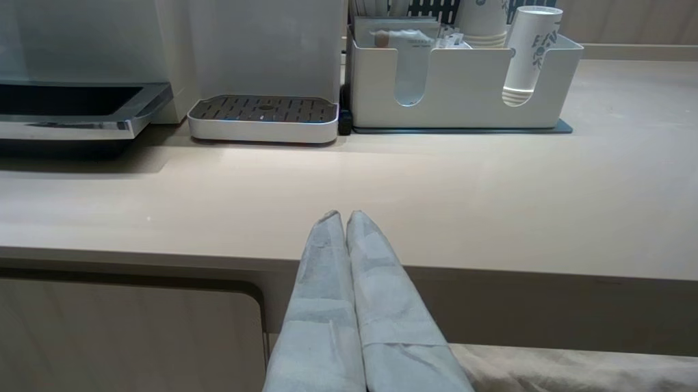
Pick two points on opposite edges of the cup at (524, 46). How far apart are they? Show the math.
True size ≈ 4.7 cm
Endpoints: (506, 43), (546, 51)
Size in pixels = √((546 − 506)² + (51 − 43)²) = 41 px
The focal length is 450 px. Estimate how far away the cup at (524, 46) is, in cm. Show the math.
Distance = focal length × true size ÷ size in pixels = 450 × 4.7 ÷ 41 = 51.6 cm
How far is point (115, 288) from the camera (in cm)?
39.7
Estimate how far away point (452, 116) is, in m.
0.57
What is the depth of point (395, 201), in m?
0.44
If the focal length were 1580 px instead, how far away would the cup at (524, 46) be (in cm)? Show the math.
Distance = focal length × true size ÷ size in pixels = 1580 × 4.7 ÷ 41 = 181.1 cm
